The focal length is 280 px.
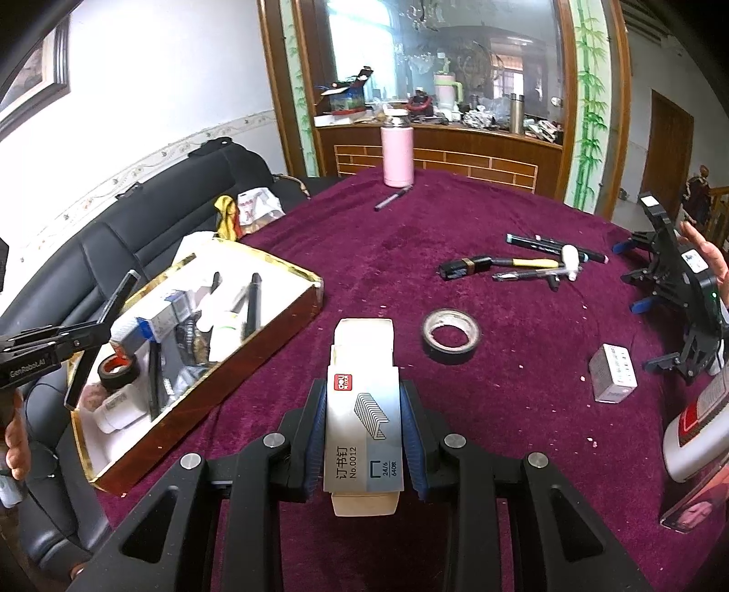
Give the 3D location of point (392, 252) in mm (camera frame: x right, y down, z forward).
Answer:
(46, -88, 390)

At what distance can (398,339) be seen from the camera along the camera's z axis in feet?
0.91

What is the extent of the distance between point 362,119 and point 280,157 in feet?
2.40

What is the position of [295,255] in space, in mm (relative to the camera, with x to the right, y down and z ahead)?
(-98, -89, 408)

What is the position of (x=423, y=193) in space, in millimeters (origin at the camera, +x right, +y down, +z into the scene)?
(131, -256, 542)

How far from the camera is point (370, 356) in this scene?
12.0 cm

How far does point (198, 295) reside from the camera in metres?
0.34

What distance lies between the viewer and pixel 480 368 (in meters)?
0.24

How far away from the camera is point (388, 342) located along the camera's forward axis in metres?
0.13

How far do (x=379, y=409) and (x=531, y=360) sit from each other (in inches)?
8.25

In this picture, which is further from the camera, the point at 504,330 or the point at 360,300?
the point at 360,300

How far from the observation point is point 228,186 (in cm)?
114.8

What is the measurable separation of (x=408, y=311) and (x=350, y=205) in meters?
0.31

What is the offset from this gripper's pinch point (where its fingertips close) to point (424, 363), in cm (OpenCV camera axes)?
(5.8, 0.9, 12.4)

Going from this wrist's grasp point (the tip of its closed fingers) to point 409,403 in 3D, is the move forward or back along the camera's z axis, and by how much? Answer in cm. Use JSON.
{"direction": "back", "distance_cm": 3.2}

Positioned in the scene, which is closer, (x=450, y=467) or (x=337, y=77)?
(x=450, y=467)

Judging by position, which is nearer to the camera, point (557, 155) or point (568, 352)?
point (568, 352)

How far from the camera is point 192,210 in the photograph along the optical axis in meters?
1.02

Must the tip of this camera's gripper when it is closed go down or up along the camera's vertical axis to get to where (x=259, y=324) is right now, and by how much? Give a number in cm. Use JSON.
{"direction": "up", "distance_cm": 2.6}

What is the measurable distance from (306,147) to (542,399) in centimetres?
178.1

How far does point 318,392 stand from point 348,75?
5.441ft

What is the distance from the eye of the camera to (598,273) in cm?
32.3

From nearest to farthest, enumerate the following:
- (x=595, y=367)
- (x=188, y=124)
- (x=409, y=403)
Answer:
(x=409, y=403), (x=595, y=367), (x=188, y=124)

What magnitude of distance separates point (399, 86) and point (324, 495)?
1524 millimetres

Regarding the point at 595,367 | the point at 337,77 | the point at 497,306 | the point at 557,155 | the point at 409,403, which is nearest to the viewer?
the point at 409,403

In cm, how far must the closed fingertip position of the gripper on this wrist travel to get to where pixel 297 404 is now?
12.2

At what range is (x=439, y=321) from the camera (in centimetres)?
27.5
